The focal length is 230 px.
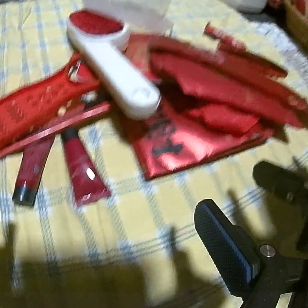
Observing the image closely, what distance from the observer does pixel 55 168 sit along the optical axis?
0.158m

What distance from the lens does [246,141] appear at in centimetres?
20.1

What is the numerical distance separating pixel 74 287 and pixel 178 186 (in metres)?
0.104

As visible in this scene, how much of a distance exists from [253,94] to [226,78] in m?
0.033

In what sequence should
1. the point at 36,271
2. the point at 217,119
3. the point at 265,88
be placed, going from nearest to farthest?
1. the point at 36,271
2. the point at 217,119
3. the point at 265,88

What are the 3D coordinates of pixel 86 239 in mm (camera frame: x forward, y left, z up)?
(141, 41, -56)

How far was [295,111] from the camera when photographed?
0.821ft

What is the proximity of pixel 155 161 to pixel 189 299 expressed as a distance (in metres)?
0.104

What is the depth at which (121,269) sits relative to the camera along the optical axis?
137mm

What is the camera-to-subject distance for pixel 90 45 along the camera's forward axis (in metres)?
0.192

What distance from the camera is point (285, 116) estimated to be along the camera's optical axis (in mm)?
222

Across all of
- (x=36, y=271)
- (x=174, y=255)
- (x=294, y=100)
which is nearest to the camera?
(x=36, y=271)

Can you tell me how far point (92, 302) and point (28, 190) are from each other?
3.40 inches

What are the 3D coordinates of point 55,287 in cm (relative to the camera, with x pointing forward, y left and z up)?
(12.0, 5.5, -8.6)

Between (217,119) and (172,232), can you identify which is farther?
(217,119)

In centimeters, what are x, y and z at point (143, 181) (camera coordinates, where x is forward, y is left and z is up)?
(17.4, 0.7, -2.0)

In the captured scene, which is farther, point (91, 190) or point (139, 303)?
point (91, 190)

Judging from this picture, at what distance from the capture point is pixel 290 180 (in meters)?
0.125

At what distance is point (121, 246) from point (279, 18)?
0.656 metres

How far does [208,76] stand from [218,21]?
0.234 metres

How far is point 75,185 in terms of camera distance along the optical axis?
153 millimetres

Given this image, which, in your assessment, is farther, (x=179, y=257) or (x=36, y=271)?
(x=179, y=257)

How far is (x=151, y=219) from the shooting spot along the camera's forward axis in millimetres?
161
